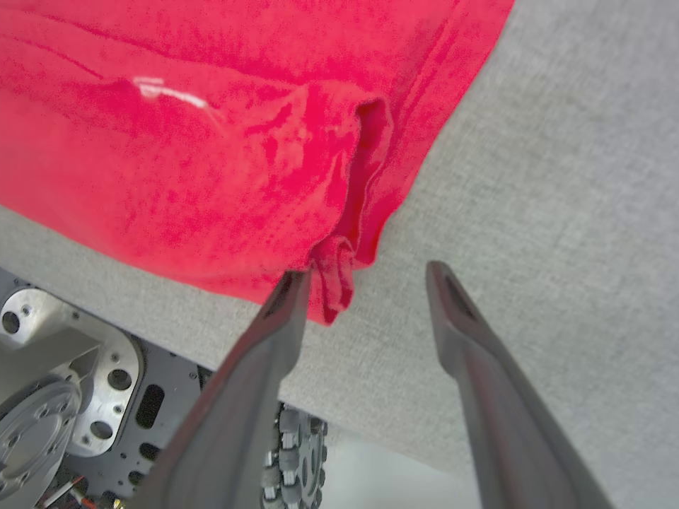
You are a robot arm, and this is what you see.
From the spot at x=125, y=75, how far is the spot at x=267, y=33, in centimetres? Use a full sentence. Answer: As the crow flies, the spot at x=125, y=75 to the spot at x=267, y=33 is 5.2 centimetres.
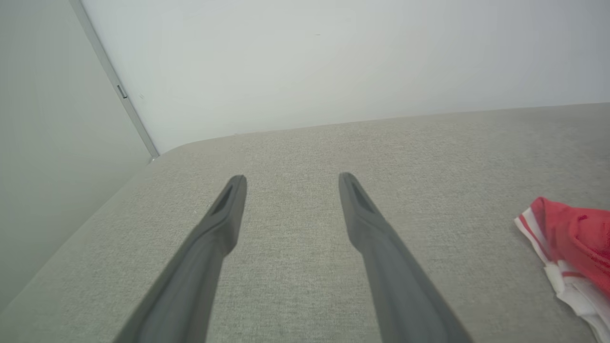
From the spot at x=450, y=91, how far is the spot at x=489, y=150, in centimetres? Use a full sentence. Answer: As the crow flies, the spot at x=450, y=91 to the spot at x=489, y=150 is 35.0 centimetres.
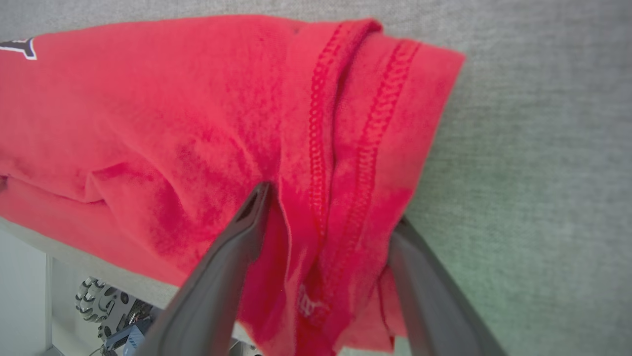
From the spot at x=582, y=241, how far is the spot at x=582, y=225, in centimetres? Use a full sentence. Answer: As the crow flies, the spot at x=582, y=241 to the spot at x=582, y=225 is 0.5 centimetres.
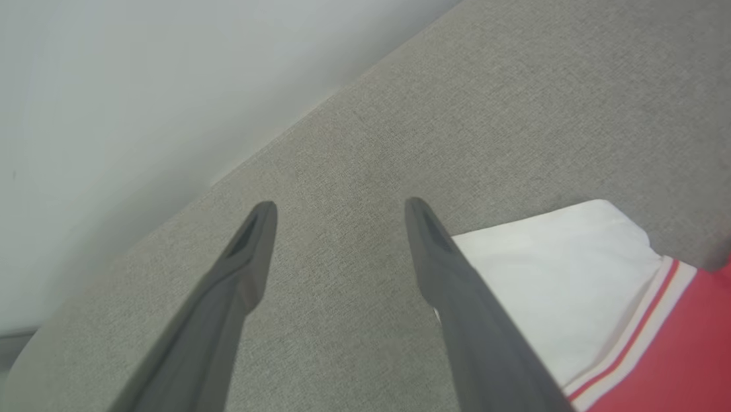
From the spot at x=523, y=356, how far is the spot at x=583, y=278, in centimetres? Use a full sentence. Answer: As the crow flies, the spot at x=523, y=356 to the spot at x=583, y=278 is 18.6 centimetres.
